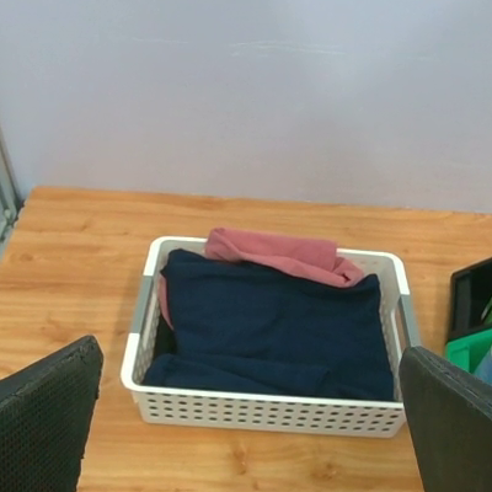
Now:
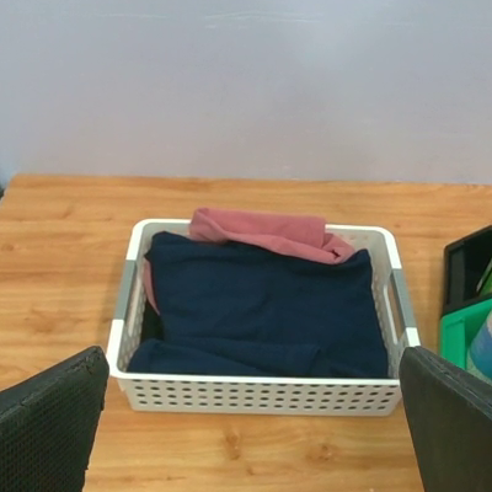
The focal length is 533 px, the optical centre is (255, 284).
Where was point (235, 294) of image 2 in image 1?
[247, 313]
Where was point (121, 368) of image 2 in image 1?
[135, 380]
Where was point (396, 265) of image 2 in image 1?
[404, 290]
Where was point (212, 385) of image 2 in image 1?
[222, 401]
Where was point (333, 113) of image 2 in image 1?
[348, 140]
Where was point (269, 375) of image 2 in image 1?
[278, 394]
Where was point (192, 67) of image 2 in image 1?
[213, 91]
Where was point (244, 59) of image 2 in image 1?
[263, 86]
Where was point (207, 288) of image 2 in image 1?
[220, 306]
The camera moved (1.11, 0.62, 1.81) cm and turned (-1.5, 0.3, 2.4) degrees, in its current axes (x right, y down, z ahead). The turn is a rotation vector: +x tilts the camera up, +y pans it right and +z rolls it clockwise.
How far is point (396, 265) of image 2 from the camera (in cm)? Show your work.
Match in image 1: (404, 290)
Lens distortion: small
Corrected for the turn = (404, 290) rotated by (1.5, -0.3, -2.4) degrees = (401, 270)
Disparity in x = 401 - 396 = 5 px, too small to triangulate
Depth by eye ≈ 58.2 cm
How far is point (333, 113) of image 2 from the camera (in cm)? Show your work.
Match in image 1: (348, 140)
Lens distortion: small
Corrected for the turn = (348, 140) rotated by (1.5, -0.3, -2.4) degrees = (339, 121)
Disparity in y = 121 - 113 = 8 px, too small to triangulate
Depth by eye ≈ 72.2 cm
